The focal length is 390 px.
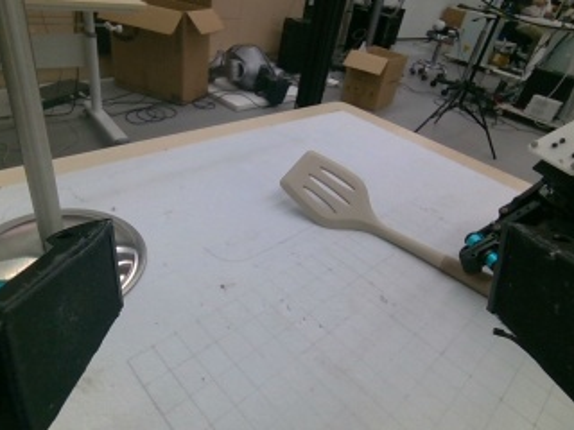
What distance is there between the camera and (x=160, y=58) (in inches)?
88.48

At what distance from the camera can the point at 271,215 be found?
43.8 cm

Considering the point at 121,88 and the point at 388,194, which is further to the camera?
the point at 121,88

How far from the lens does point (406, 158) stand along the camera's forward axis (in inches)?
25.15

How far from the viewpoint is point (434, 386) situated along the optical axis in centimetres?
29.6

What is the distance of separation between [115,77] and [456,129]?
7.809 ft

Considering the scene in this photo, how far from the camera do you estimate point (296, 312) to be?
0.329m

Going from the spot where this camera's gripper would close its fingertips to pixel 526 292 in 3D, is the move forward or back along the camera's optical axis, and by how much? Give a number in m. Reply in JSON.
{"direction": "back", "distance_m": 0.029}

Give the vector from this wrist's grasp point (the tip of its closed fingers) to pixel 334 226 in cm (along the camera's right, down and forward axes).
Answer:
(4.9, 0.6, 32.5)

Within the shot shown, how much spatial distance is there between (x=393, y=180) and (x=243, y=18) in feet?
9.456

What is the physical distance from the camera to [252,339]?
299mm

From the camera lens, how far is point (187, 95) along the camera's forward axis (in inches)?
93.52

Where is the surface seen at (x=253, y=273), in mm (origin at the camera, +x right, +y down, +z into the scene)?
(-31, 54, 358)

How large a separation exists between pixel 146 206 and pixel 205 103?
7.187ft

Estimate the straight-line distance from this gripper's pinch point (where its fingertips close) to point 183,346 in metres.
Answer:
0.207

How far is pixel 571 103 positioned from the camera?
3.269 metres

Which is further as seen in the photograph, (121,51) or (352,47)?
(352,47)

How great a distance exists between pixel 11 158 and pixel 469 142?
2661 millimetres

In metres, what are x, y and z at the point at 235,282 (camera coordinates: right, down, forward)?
(-0.046, 0.060, 0.344)

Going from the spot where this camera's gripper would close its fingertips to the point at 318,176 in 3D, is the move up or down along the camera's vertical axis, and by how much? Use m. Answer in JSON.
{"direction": "up", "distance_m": 0.052}

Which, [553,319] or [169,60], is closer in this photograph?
[553,319]

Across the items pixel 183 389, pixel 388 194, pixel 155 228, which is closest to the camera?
pixel 183 389

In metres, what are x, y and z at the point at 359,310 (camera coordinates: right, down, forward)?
(0.063, 0.084, 0.344)

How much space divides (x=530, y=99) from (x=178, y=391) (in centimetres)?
382.4

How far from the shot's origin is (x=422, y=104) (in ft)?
10.802

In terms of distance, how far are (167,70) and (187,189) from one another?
6.853 feet

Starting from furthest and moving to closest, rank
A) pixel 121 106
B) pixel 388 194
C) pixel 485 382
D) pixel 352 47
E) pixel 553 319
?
pixel 352 47, pixel 121 106, pixel 388 194, pixel 485 382, pixel 553 319
